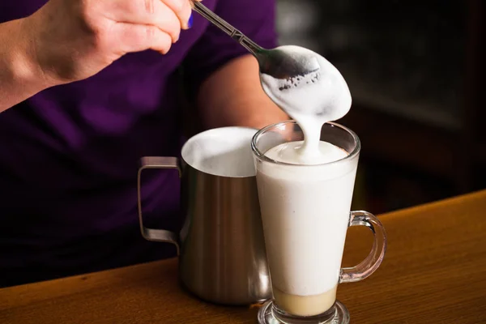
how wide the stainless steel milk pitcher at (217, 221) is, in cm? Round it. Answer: 9 centimetres
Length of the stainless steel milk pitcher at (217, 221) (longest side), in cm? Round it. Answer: 13 centimetres
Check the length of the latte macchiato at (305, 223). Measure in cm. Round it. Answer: 12 centimetres
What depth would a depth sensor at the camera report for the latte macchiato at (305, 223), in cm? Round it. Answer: 75 centimetres
